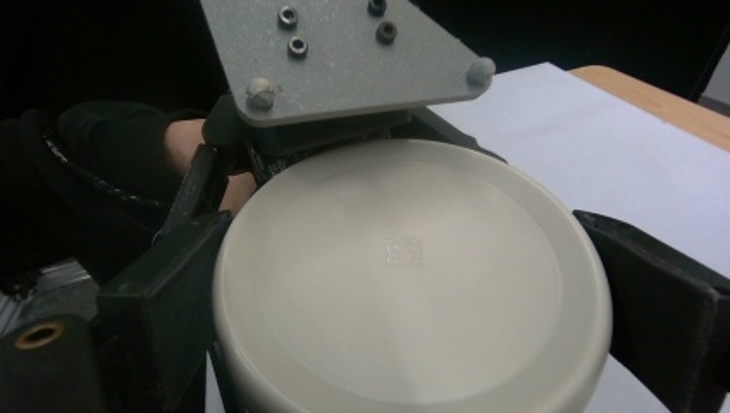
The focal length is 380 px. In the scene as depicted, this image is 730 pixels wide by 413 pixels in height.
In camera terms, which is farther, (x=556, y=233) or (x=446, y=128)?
(x=446, y=128)

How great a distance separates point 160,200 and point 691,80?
177.9cm

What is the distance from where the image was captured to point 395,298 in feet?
0.23

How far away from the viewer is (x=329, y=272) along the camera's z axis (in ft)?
0.24

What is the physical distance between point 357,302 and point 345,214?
2.1 cm

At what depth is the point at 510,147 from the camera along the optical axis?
16.11 inches

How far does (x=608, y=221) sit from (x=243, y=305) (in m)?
0.08

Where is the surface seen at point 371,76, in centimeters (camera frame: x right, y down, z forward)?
(0.1, -2.8, 8.2)

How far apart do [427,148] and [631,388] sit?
222 millimetres

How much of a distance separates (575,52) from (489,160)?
1141 mm

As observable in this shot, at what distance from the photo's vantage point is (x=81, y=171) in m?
0.22

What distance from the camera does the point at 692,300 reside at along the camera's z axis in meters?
0.06

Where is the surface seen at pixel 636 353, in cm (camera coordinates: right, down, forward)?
(5.3, 2.9, 7.2)

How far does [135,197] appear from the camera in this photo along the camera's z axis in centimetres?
22.6

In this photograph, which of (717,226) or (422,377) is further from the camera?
(717,226)

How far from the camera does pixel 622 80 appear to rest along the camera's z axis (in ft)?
1.72

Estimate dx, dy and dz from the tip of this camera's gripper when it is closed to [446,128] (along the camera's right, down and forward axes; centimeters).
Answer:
(2.3, -3.7, 3.2)

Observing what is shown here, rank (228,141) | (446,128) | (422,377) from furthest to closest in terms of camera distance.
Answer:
(446,128), (228,141), (422,377)

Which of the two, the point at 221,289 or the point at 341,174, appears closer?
the point at 221,289

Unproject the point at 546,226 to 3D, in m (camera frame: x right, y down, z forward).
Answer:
(0.040, 0.004, 0.081)

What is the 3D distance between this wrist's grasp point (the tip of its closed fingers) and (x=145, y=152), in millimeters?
178

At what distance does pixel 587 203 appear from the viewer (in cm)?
33.6

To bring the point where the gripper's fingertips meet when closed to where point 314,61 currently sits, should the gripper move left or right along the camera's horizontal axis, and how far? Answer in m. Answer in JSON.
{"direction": "left", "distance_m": 0.019}

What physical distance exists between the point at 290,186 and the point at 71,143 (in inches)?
8.28

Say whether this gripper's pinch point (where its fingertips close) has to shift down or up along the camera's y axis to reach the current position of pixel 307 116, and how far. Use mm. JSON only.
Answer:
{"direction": "up", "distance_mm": 25}

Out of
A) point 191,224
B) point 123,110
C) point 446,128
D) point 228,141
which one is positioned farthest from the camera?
point 123,110

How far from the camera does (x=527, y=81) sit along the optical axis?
520 millimetres
